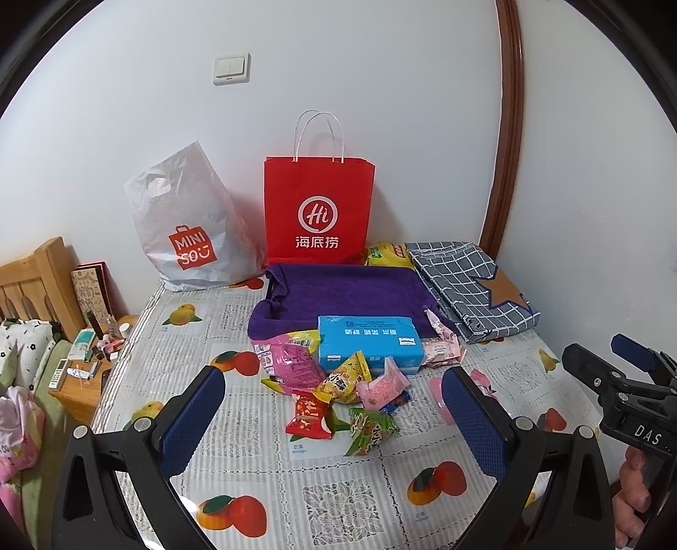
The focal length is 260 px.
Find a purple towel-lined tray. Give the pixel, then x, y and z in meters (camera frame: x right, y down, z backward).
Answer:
(338,292), at (0.011, -0.002, -0.569)

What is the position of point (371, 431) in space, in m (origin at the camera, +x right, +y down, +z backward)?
(0.042, 0.152, -0.257)

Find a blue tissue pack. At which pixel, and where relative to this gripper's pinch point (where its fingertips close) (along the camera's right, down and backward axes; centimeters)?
(370, 344), offset (5.3, 3.7, -23.4)

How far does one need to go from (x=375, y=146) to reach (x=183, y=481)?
76.6 centimetres

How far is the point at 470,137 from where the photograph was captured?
59.1 centimetres

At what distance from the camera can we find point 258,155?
0.552 meters

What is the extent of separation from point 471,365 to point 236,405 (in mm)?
393

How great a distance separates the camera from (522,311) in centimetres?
50.1

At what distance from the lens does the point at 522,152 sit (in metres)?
0.554

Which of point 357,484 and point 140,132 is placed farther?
point 140,132

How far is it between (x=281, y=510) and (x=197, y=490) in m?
0.102

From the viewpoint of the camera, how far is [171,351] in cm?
38.4

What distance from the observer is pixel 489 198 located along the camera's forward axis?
708mm

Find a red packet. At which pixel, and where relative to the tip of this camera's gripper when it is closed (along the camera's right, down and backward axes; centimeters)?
(310, 416), offset (-2.8, 11.8, -16.9)

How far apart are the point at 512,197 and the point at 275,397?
2.794 ft

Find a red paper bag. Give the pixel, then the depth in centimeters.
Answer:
[319, 209], 53.5 centimeters

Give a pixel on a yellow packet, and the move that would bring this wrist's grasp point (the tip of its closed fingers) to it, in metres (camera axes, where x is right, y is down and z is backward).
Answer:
(387, 254), offset (0.140, -0.137, -0.526)

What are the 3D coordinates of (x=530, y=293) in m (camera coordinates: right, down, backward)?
(0.589, -0.002, -0.615)

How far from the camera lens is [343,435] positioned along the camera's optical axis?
298 millimetres

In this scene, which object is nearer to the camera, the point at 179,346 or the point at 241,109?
the point at 179,346

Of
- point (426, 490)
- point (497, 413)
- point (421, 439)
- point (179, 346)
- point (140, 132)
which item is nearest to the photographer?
point (497, 413)

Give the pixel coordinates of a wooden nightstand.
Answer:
[84,367]

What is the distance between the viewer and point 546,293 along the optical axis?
55.2cm
